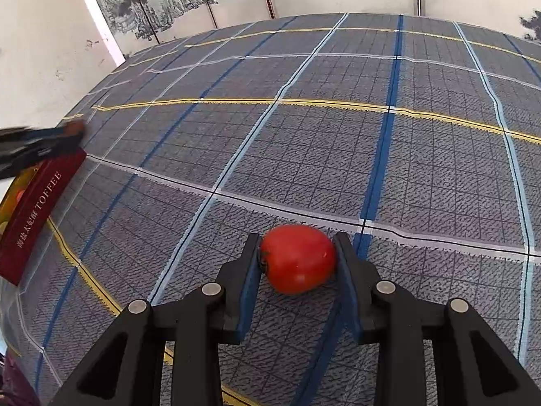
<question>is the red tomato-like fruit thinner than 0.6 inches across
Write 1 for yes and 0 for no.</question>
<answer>0</answer>
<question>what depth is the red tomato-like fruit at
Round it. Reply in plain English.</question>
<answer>The depth is 4 inches.</answer>
